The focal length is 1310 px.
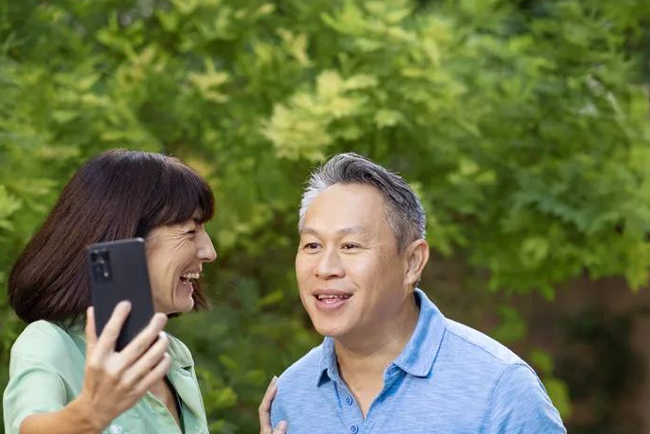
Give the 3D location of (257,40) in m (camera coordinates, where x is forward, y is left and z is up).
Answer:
(3.52, 0.18, 0.47)

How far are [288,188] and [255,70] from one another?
0.34 metres

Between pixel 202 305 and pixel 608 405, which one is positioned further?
pixel 608 405

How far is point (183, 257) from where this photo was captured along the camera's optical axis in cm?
171

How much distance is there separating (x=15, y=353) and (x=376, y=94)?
178cm

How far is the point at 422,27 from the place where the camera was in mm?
3356

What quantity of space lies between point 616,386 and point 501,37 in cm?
533

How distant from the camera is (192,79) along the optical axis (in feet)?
11.3

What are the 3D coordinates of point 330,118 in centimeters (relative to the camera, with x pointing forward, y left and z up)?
(310, -1, 23)

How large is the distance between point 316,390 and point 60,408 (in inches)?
20.5

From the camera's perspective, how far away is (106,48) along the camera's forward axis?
3.65 metres

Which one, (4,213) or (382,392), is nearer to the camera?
(382,392)

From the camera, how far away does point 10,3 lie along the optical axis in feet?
11.2

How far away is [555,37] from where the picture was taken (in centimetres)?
374

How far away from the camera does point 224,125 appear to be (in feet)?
11.4

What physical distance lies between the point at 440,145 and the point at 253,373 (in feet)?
2.45

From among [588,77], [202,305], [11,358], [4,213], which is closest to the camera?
[11,358]

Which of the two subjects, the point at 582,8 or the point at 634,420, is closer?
the point at 582,8

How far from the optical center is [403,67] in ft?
10.6

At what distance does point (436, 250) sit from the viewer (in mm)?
3575

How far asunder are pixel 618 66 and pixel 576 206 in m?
0.40

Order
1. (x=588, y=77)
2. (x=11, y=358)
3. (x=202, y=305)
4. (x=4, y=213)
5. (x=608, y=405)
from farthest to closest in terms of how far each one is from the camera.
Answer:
(x=608, y=405) → (x=588, y=77) → (x=4, y=213) → (x=202, y=305) → (x=11, y=358)

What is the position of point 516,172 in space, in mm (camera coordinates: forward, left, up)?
(3508, -516, 121)
